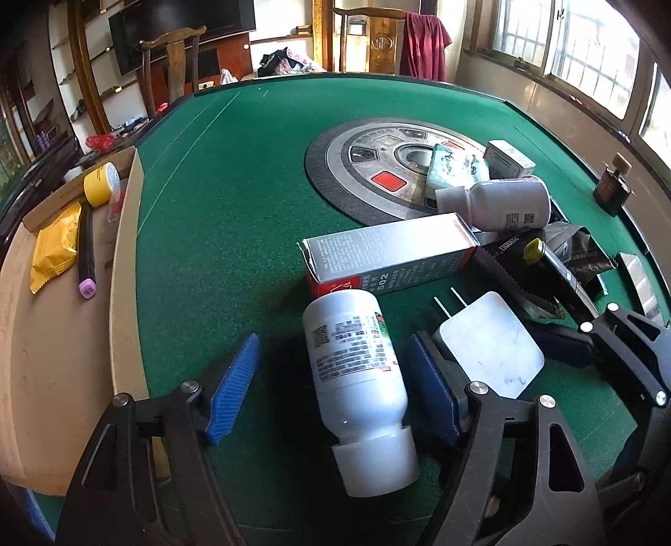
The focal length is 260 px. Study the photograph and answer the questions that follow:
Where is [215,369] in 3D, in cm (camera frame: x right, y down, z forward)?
(-4.2, 3.4, 8.3)

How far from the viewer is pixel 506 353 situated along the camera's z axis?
0.304 feet

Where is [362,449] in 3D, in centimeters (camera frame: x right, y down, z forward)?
(1.0, 5.7, 7.1)

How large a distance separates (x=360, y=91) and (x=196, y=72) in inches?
37.33

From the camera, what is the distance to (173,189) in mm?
205

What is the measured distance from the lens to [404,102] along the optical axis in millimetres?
339

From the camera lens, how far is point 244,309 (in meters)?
0.14

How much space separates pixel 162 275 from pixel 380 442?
0.530 ft

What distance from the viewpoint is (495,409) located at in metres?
0.06

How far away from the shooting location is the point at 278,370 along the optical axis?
116 mm

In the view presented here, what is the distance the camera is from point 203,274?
0.487ft

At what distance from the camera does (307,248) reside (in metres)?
0.12

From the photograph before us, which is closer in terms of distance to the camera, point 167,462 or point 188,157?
point 167,462

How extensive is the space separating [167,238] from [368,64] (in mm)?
1254

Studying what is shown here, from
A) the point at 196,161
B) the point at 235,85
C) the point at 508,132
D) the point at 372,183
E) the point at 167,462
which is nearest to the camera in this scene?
the point at 167,462

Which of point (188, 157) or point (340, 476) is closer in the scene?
point (340, 476)
